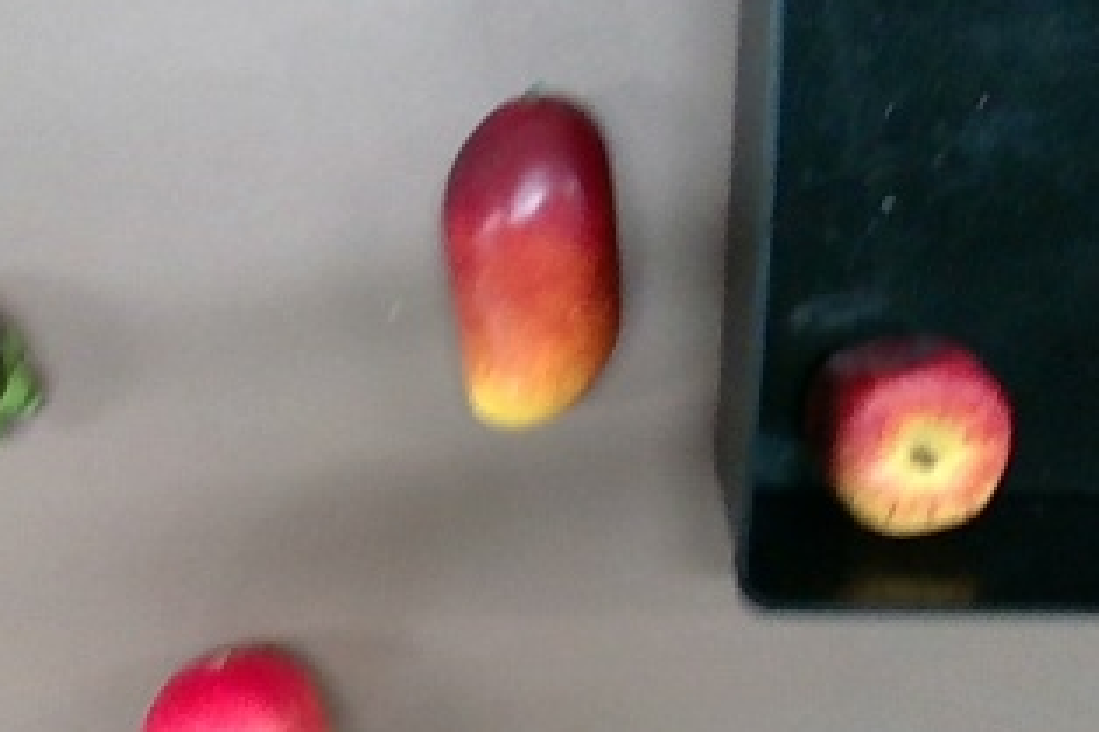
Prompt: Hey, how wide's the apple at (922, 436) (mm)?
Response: 64 mm

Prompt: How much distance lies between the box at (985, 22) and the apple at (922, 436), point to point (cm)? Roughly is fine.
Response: 15 cm

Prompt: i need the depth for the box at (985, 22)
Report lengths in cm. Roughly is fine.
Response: 49 cm

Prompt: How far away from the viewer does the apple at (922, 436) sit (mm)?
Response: 470 mm

